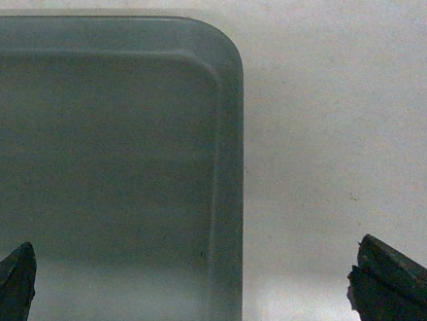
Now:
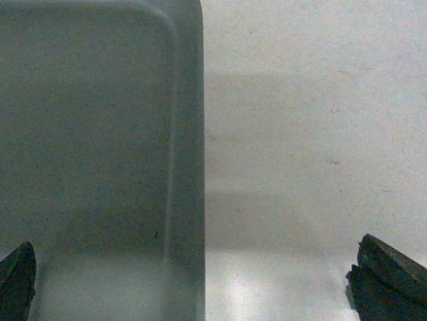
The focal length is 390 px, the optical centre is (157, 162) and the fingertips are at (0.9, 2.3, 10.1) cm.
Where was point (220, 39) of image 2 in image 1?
[256, 87]
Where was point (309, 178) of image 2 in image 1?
[330, 211]
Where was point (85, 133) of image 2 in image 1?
[132, 160]
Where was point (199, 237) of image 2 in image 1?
[238, 249]
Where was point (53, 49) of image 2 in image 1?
[111, 91]
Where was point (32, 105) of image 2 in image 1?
[87, 134]
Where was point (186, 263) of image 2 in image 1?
[228, 272]
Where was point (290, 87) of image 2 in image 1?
[316, 131]
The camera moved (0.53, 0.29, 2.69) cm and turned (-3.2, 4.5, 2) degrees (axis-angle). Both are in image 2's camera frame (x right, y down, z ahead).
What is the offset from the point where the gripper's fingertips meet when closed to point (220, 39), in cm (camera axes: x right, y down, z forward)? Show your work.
Match in image 1: (256, 87)
Lens distortion: small
Without the rotation = (256, 87) rotated by (3.2, -4.5, -2) degrees = (222, 63)
Disparity in y = 63 - 39 = 24 px
Pixels from centre = 63 - 162 = -99 px
Depth = (focal length * move down - pixels from centre * move ahead) / disparity = (390 * 0.29 - (-99) * 2.69) / 24 = (113.1 - (-266.31)) / 24 = 379.41 / 24 = 15.8 cm
Right of the camera = (x - centre x) * depth / focal length = (220 - 157) * 15.8 / 390 = 2.6 cm
Down from the camera = (y - centre y) * depth / focal length = (39 - 162) * 15.8 / 390 = -5.0 cm
From the fingertips = (right, down, depth) - fingertips = (2.6, -5.0, 15.8) - (0.9, 2.3, 10.1) = (1.7, -7.3, 5.7) cm
Would closing now pinch that exact spot? no
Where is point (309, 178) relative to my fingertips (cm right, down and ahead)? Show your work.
Match in image 1: (330, 211)
Lens distortion: small
Without the rotation = (330, 211) rotated by (3.2, -4.5, -2) degrees = (295, 183)
Disparity in x = 295 - 309 = -14 px
Pixels from centre = 295 - 157 = 138 px
Depth = (focal length * move right - pixels from centre * move ahead) / disparity = (390 * 0.53 - 138 * 2.69) / (-14) = (206.7 - 371.22) / (-14) = -164.52 / (-14) = 11.8 cm
Right of the camera = (x - centre x) * depth / focal length = (309 - 157) * 11.8 / 390 = 4.6 cm
Down from the camera = (y - centre y) * depth / focal length = (178 - 162) * 11.8 / 390 = 0.5 cm
From the fingertips = (right, down, depth) - fingertips = (4.6, 0.5, 11.8) - (0.9, 2.3, 10.1) = (3.7, -1.8, 1.7) cm
Would closing now pinch that exact spot? no
